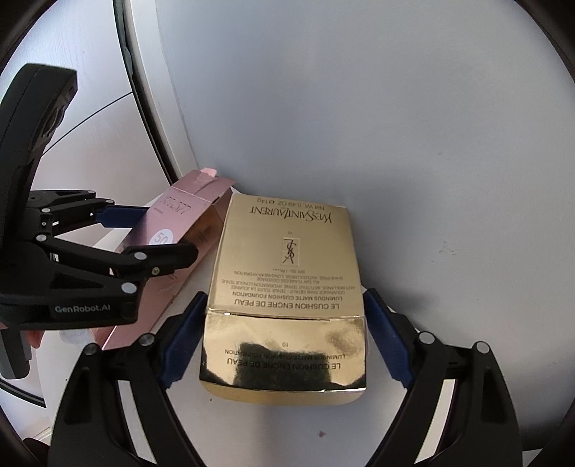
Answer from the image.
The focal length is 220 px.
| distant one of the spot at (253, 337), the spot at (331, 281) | The spot at (331, 281). |
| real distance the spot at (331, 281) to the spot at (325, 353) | 39 mm. |
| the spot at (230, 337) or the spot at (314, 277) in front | The spot at (230, 337). |
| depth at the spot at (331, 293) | 110 mm. |
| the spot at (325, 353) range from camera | 90 mm. |
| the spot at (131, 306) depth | 91 mm. |
